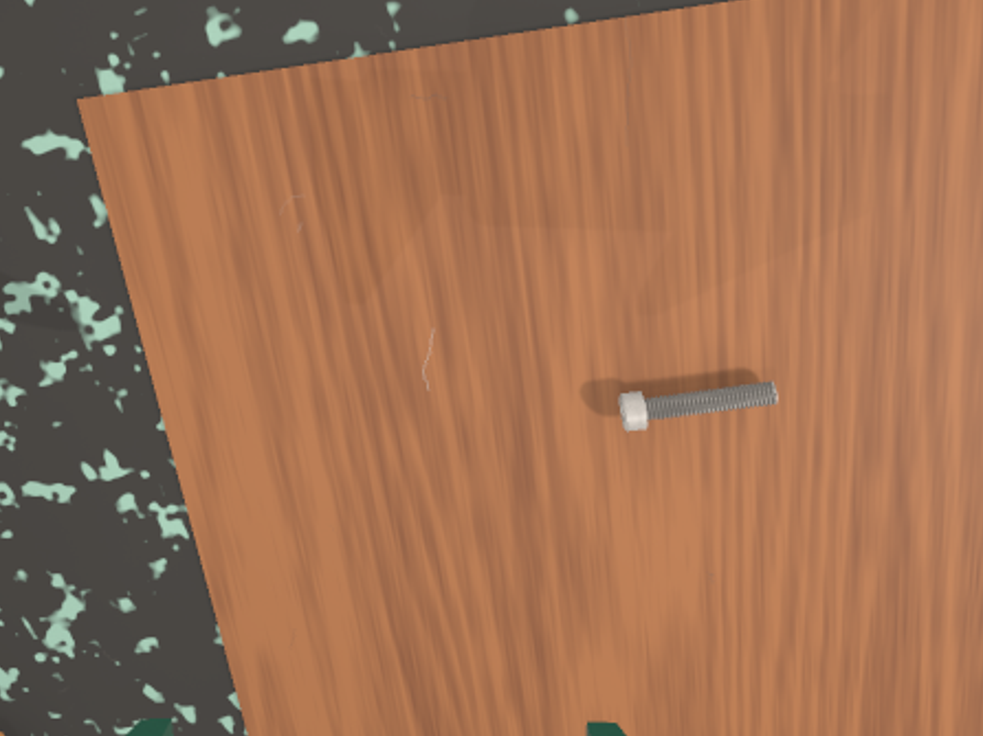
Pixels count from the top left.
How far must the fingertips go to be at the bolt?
11.3 centimeters.
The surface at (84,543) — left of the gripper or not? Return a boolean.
True
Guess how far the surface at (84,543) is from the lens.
24.2 centimeters.
